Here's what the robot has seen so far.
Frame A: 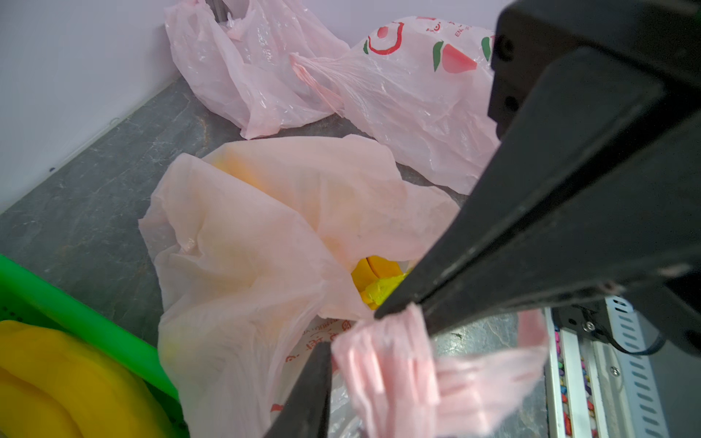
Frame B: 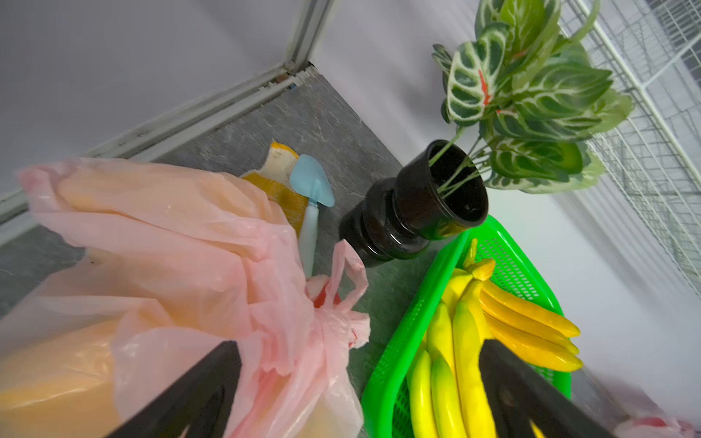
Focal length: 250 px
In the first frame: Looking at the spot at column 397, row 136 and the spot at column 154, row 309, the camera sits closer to the spot at column 154, row 309.
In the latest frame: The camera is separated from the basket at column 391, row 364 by 24.6 centimetres.
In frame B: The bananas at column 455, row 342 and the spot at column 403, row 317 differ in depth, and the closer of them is the bananas at column 455, row 342.
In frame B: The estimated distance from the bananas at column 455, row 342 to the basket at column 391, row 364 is 9.4 centimetres.
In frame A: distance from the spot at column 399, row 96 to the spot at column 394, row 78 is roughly 2.4 centimetres
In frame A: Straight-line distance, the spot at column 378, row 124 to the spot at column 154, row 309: 37.5 centimetres.
